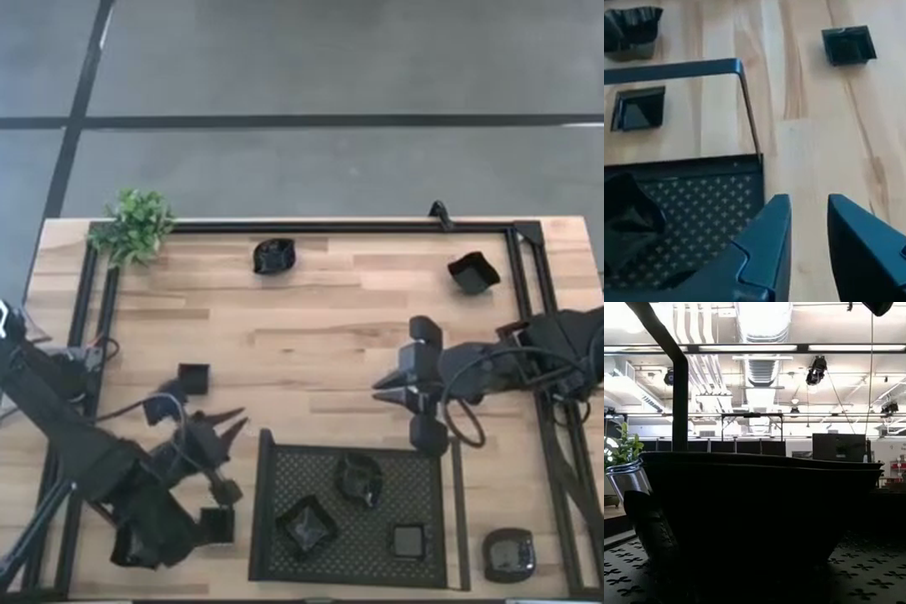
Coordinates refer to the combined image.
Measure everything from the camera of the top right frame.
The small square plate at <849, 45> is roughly 6.1 cm across.
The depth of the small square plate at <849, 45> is 48.8 cm.
